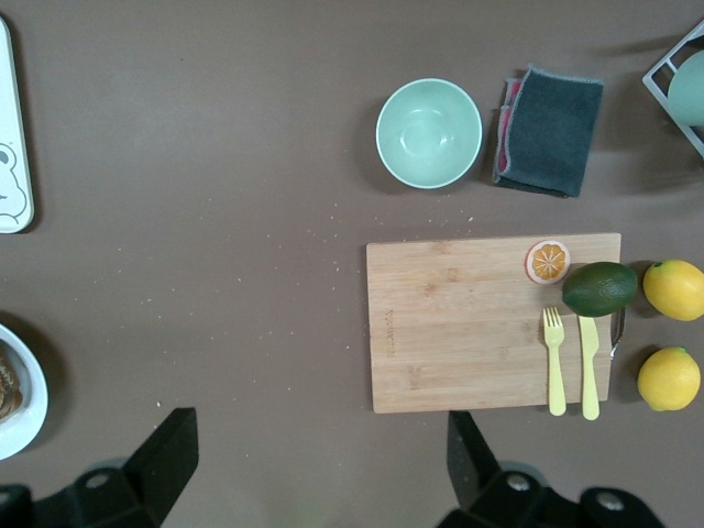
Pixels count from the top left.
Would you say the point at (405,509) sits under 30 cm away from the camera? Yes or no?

no

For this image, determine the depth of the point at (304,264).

approximately 56.5 cm

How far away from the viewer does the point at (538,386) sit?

approximately 58.5 cm

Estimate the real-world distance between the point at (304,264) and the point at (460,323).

approximately 22.2 cm

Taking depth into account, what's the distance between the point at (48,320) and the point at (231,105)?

approximately 38.8 cm

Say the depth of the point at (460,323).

approximately 56.6 cm

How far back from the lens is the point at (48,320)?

approximately 58.1 cm

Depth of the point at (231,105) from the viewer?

approximately 52.6 cm

